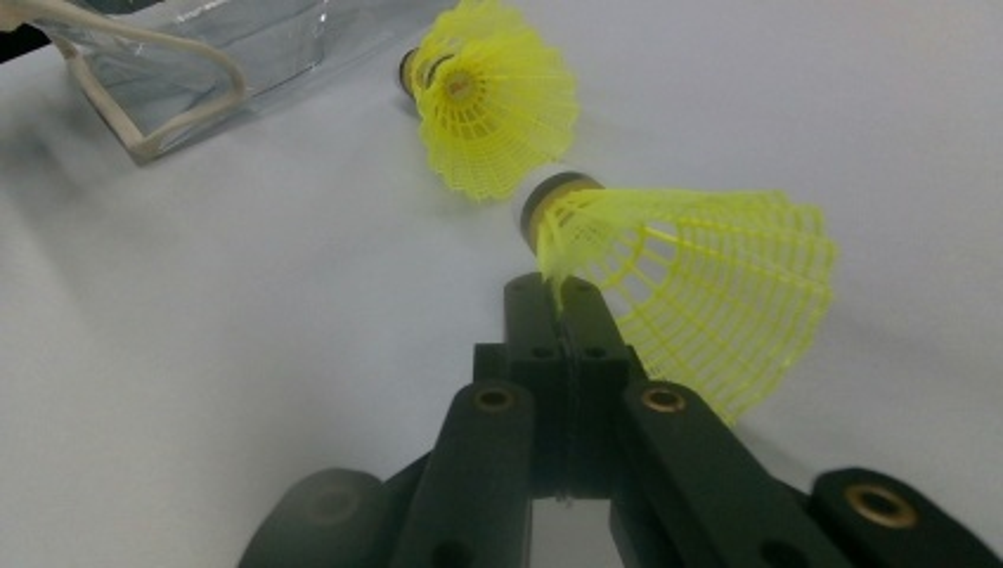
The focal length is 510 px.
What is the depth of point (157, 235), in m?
0.236
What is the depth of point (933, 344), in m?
0.146
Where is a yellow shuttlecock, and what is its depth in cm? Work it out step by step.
Position in the image: (706, 263)
Opposite edges: (532, 176), (810, 337)
Apparent size = sqrt((810 - 532)**2 + (337 - 176)**2) = 321 px
Real size ~ 9.1 cm
Distance = focal length * real size / apparent size = 510 * 9.1 / 321 = 14.5 cm
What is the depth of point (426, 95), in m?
0.214
